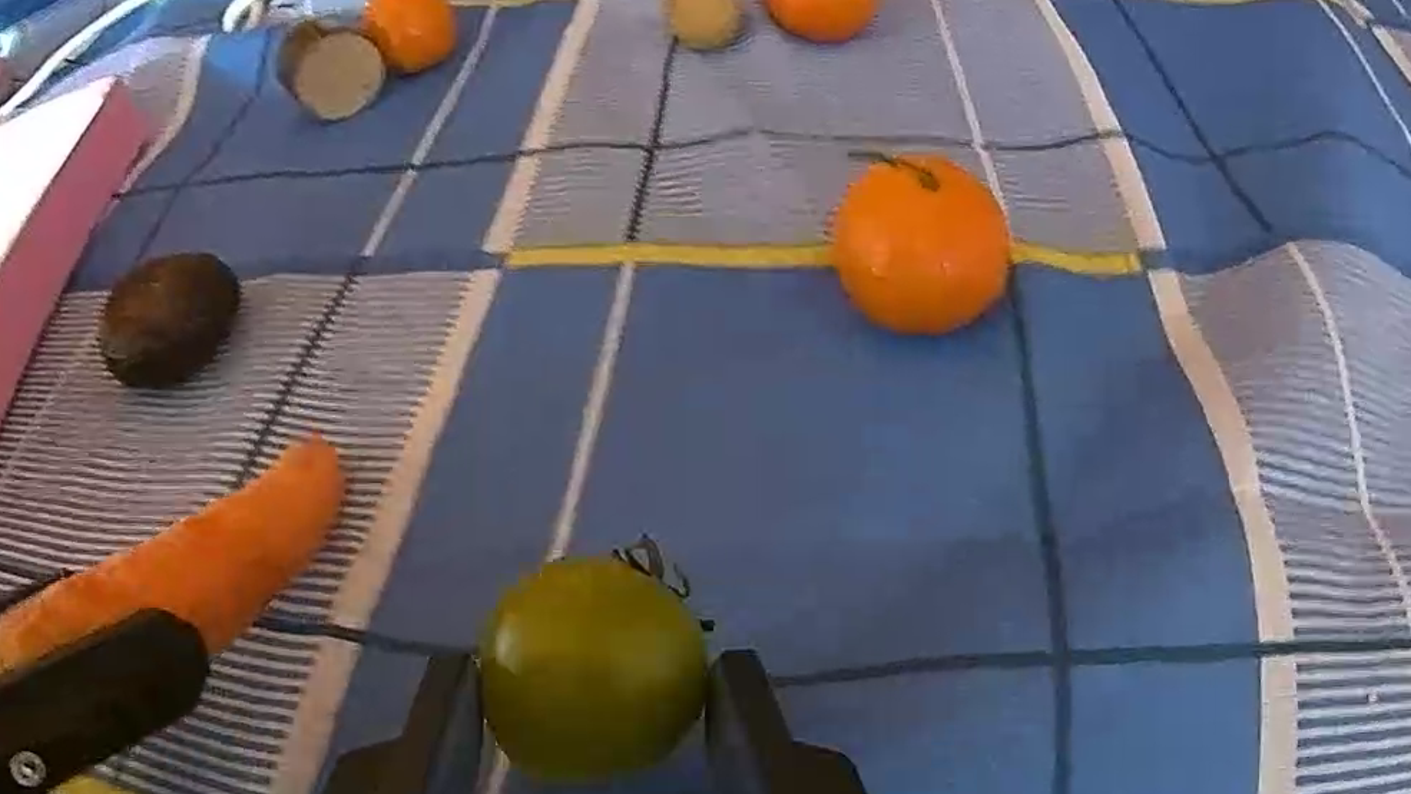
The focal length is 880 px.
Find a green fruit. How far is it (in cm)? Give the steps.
Location: (590, 657)
Edges: (583, 558), (603, 777)
Size in pixels = sqrt((603 - 583)^2 + (777 - 558)^2) = 220 px
Actual size ≈ 3.0 cm
Distance from the camera = focal length * actual size / size in pixels = 880 * 3.0 / 220 = 12.0 cm
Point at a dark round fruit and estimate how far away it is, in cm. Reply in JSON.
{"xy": [168, 314], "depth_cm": 21.3}
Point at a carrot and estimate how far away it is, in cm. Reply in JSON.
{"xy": [217, 566], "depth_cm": 14.4}
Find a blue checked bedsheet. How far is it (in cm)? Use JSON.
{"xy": [1307, 553], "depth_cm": 12.1}
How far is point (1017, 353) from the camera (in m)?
0.174
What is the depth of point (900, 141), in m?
0.224
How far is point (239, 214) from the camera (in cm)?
26.8
